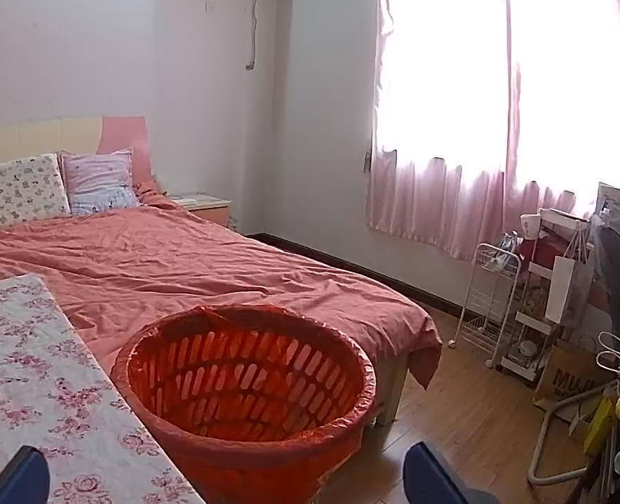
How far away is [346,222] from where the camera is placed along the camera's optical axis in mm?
3097

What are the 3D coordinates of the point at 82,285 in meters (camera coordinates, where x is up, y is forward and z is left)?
(-0.088, 1.233, 0.717)

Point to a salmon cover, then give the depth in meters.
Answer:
(175, 267), 1.486 meters

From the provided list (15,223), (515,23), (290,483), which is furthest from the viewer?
(515,23)

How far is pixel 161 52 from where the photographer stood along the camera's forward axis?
8.529 ft

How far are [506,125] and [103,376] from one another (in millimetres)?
2388

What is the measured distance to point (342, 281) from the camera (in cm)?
144.0

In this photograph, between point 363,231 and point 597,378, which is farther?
point 363,231

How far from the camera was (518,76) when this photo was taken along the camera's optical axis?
6.734 feet

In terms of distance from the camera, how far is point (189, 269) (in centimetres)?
146.4

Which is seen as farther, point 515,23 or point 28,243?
point 515,23

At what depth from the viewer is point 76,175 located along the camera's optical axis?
2.156 metres

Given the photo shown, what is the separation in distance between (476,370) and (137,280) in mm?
1616

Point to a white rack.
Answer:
[498,302]

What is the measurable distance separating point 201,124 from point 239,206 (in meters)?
0.751

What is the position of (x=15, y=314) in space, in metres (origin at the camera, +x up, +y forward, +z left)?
(-0.068, 0.460, 0.378)

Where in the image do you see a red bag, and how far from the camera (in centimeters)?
[245, 386], 58.3 centimeters

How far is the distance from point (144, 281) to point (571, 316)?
5.688 feet

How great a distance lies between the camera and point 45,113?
6.938 feet

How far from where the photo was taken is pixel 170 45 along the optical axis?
8.652ft
